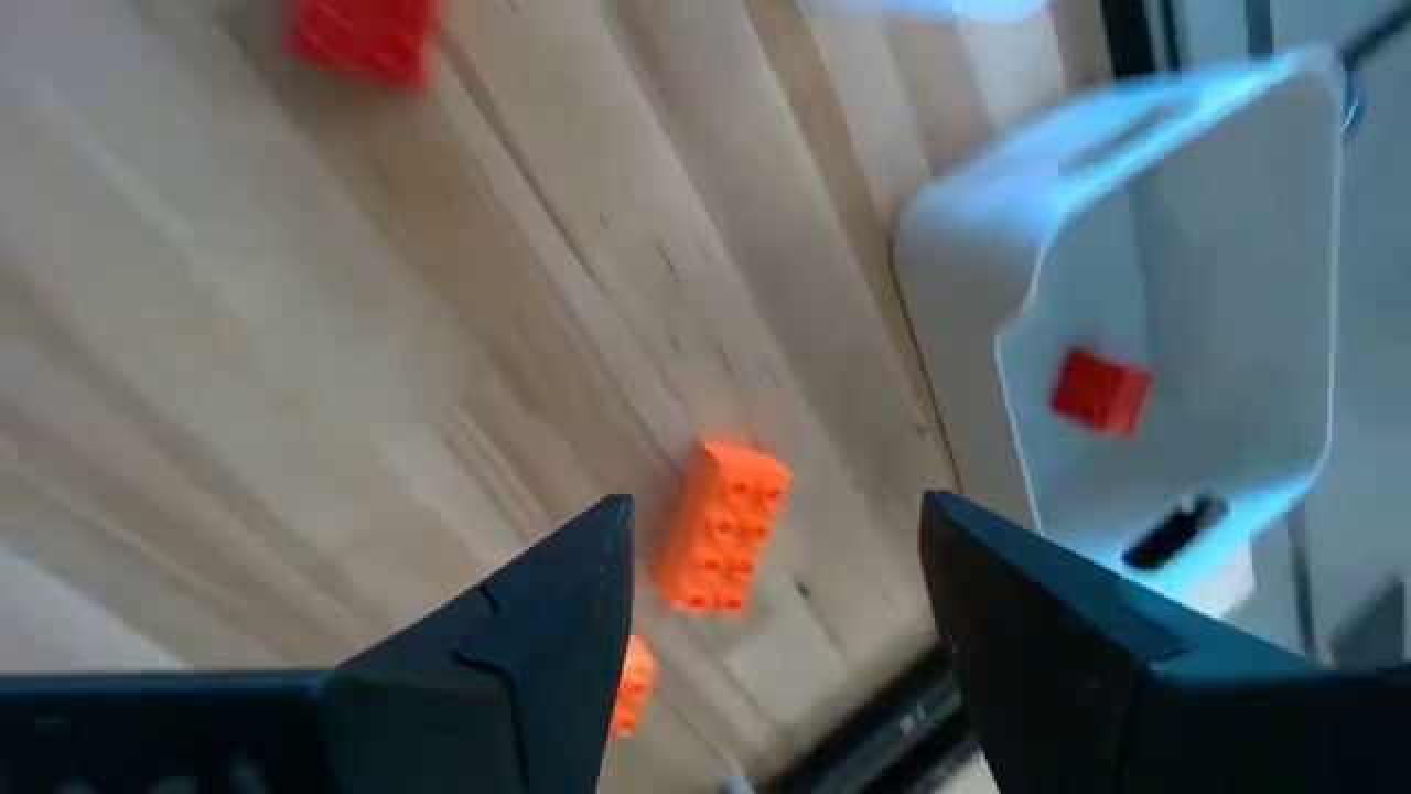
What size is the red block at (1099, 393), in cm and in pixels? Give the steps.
Real span ≈ 3.9 cm
Opposite edges: (1059, 381), (1141, 407)
Apparent span = √((1141 - 1059)² + (407 - 381)²) = 86 px
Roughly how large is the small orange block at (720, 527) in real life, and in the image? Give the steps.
Real span ≈ 6.5 cm
Opposite edges: (692, 610), (746, 451)
Apparent span = √((746 - 692)² + (610 - 451)²) = 168 px
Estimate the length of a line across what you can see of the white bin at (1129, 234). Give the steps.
Real span ≈ 17.0 cm
Opposite edges: (909, 311), (1332, 324)
Apparent span = √((1332 - 909)² + (324 - 311)²) = 423 px
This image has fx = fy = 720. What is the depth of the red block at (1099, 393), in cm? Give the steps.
Depth = focal length × real span / apparent span = 720 × 3.9 / 86 = 32.7 cm
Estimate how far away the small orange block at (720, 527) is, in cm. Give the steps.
Depth = focal length × real span / apparent span = 720 × 6.5 / 168 = 27.9 cm
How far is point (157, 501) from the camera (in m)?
0.21
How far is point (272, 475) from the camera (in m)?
0.22
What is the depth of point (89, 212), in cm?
18.0
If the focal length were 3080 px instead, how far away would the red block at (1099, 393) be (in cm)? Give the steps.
Depth = focal length × real span / apparent span = 3080 × 3.9 / 86 = 139.7 cm
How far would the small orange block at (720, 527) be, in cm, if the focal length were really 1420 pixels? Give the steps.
Depth = focal length × real span / apparent span = 1420 × 6.5 / 168 = 54.9 cm
